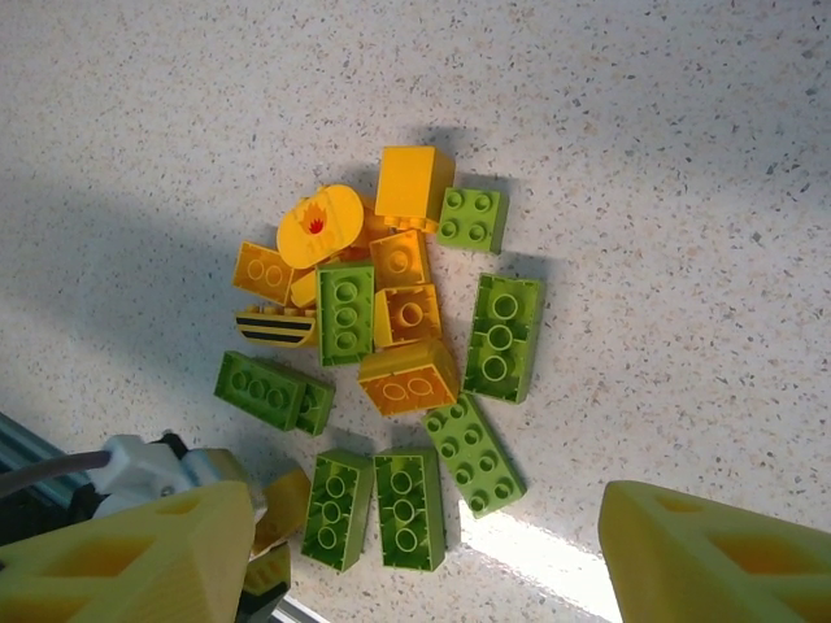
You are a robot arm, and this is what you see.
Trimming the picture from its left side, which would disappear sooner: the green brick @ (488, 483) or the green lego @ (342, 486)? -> the green lego
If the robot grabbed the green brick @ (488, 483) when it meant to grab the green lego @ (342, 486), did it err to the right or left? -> right
